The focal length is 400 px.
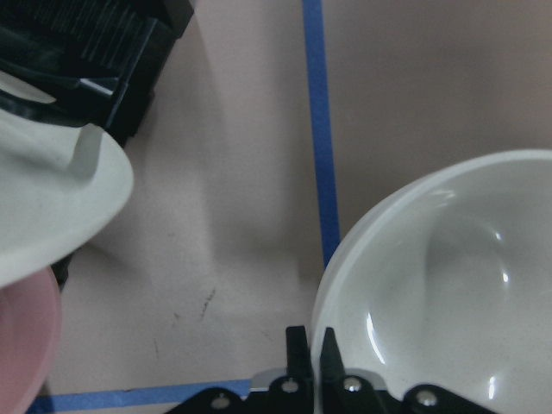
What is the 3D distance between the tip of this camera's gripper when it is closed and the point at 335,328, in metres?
0.029

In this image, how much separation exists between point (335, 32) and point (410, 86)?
4.8 centimetres

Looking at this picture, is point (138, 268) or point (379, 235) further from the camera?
point (138, 268)

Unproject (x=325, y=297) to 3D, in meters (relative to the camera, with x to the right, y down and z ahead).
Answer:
(0.018, 0.034, 0.154)

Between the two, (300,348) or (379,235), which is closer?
(300,348)

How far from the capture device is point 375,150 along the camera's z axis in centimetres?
21.4

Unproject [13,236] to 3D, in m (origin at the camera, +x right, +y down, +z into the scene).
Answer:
(-0.085, 0.009, 0.127)

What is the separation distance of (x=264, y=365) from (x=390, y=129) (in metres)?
0.147

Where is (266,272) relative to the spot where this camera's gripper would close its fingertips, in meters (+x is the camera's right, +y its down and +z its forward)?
(-0.019, -0.022, 0.060)

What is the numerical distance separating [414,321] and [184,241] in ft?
0.418

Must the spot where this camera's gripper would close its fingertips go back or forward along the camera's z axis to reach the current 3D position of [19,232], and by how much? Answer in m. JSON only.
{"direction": "back", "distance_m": 0.031}

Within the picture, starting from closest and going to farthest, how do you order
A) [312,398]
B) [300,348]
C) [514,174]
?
[312,398], [300,348], [514,174]

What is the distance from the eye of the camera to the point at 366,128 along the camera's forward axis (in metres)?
0.213

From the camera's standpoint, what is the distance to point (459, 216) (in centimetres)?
18.9

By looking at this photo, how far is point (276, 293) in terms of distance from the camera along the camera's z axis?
22.2cm

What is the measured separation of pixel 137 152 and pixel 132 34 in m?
0.059

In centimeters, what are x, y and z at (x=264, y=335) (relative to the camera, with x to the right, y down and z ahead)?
(-0.8, 7.1, 22.4)

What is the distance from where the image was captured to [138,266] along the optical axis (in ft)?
0.712

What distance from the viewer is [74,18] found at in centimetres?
17.9

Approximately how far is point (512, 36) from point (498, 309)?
0.140 metres

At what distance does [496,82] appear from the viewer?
0.210 m

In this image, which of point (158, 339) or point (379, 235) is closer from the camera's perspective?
point (379, 235)

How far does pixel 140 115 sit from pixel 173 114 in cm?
1.7

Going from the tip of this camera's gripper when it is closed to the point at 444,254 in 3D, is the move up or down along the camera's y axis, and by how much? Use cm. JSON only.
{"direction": "up", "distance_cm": 3.5}

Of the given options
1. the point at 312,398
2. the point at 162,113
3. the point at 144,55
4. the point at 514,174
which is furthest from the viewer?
the point at 162,113

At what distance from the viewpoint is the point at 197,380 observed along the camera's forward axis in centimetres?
22.3

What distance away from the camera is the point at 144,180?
0.213 metres
